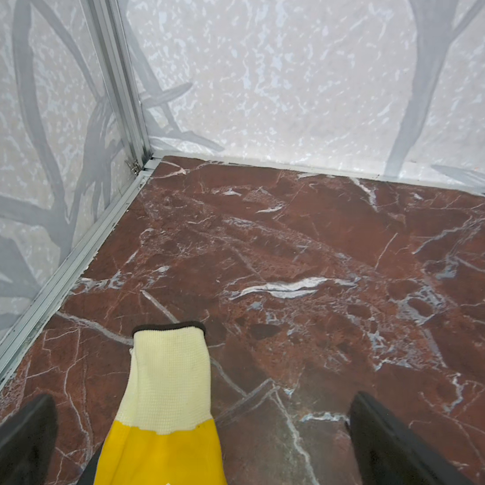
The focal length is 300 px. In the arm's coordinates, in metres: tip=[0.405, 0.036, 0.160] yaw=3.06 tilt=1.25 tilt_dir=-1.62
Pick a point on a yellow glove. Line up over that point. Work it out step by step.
Yellow glove: at (171, 417)
Spot straight below the gripper: (217, 484)
Gap right in the picture ~ -0.031 m
Gap up in the picture ~ 0.036 m
Picture right, in the arm's axes = (cos(yaw), sin(yaw)) = (cos(3.06), sin(3.06)) = (-0.997, 0.082)
Picture up, in the arm's axes = (-sin(yaw), cos(yaw)) = (-0.082, -0.997)
Move = gap right * picture right + gap up * picture up = -0.031 * (-0.997, 0.082) + 0.036 * (-0.082, -0.997) = (0.028, -0.038) m
New position = tip + move = (0.405, 0.036) + (0.028, -0.038) = (0.433, -0.002) m
Length of the move = sqrt(0.028**2 + (-0.038)**2) = 0.047 m
Lined up before moving (within 0.02 m)? 0.047 >= 0.02, so no
